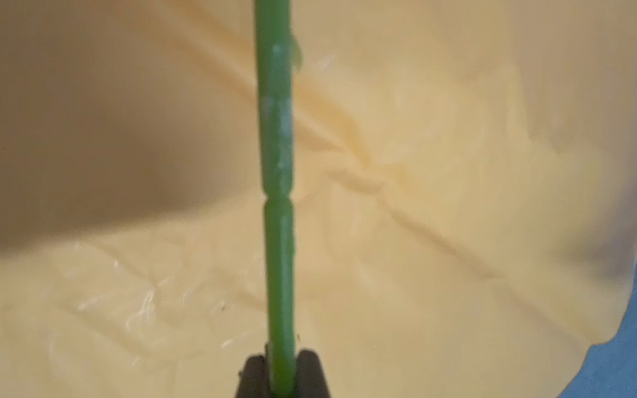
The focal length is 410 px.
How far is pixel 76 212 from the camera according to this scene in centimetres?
10.0

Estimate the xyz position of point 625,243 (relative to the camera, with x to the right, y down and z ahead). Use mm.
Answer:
(207, 25, 317)

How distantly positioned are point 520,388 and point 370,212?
0.202 metres

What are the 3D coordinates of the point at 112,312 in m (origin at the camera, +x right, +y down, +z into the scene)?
(-0.058, 0.029, 0.115)

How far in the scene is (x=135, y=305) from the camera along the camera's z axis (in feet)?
0.389

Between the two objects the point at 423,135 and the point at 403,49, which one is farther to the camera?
the point at 423,135

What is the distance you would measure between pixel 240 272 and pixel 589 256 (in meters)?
0.244

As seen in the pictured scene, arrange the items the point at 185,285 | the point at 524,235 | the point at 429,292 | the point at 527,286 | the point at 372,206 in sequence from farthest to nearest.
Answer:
1. the point at 527,286
2. the point at 524,235
3. the point at 429,292
4. the point at 372,206
5. the point at 185,285

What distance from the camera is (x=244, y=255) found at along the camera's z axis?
135mm

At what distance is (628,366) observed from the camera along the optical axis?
42.2 cm

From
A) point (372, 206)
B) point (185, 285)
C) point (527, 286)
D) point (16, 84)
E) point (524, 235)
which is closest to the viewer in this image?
point (16, 84)

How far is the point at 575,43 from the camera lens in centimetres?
19.7

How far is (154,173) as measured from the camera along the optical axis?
107mm

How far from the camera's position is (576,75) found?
0.680 feet

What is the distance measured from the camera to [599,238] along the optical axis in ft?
0.943

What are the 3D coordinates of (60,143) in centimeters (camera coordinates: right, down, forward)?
(-6.1, -1.2, 9.1)

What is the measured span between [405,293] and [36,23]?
163 millimetres

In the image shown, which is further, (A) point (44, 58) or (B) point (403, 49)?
(B) point (403, 49)

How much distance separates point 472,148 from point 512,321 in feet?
0.395

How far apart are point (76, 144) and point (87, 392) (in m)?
0.070

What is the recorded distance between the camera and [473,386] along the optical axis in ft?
0.843

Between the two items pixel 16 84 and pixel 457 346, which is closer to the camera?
pixel 16 84
